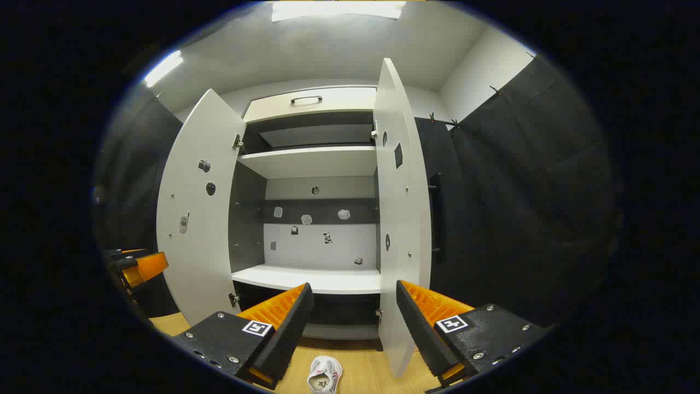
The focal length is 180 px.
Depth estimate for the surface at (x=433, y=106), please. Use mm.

About 1640 mm

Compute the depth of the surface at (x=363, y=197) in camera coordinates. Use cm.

About 78.8 cm

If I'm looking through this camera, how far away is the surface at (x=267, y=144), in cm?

About 71.4 cm

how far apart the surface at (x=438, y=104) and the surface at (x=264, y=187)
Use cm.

About 216.6 cm

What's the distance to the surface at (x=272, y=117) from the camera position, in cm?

About 51.0 cm

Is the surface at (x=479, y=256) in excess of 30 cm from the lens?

Yep

